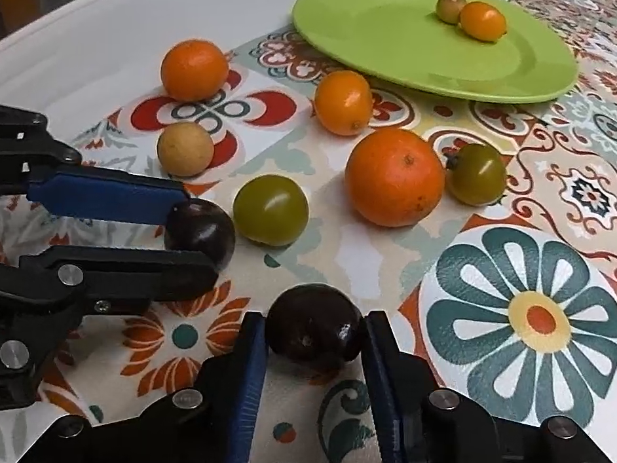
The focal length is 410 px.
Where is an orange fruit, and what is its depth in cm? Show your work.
Position in the image: (393, 175)
Edges: (358, 142), (428, 213)
Span in the image = sqrt((428 - 358)^2 + (213 - 142)^2) = 100 px
Actual span ≈ 3.8 cm
Distance = focal length * actual span / span in the image = 410 * 3.8 / 100 = 15.6 cm
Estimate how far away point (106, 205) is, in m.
0.127
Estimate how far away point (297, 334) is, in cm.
10.5
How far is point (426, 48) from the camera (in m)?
0.261
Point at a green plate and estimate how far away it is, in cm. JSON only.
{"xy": [372, 21], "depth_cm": 28.7}
